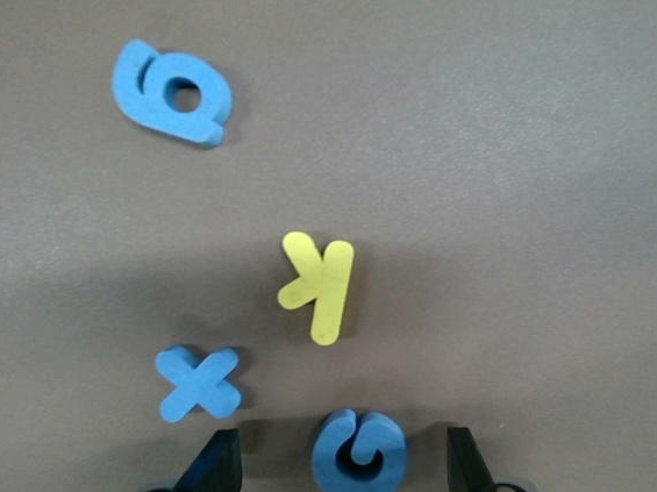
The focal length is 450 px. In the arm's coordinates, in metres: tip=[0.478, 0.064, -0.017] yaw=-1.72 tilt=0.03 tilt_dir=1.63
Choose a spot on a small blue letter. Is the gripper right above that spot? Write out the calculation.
Small blue letter: pixel (149, 78)
Spot straight below the gripper: (342, 444)
Offset right in the picture ≈ -0.053 m
Offset up in the picture ≈ 0.124 m
Picture right, in the arm's axes = (cos(yaw), sin(yaw)) = (cos(-1.72), sin(-1.72)) = (-0.149, -0.989)
Picture up, in the arm's axes = (-sin(yaw), cos(yaw)) = (0.989, -0.149)
Move = offset right × picture right + offset up × picture up = -0.053 × (-0.149, -0.989) + 0.124 × (0.989, -0.149) = (0.131, 0.034) m
New position = tip + move = (0.478, 0.064) + (0.131, 0.034) = (0.609, 0.098) m
Length of the move = √(0.131² + 0.034²) = 0.135 m
Lined up (within 0.02 m)? 0.135 ≥ 0.02, so no
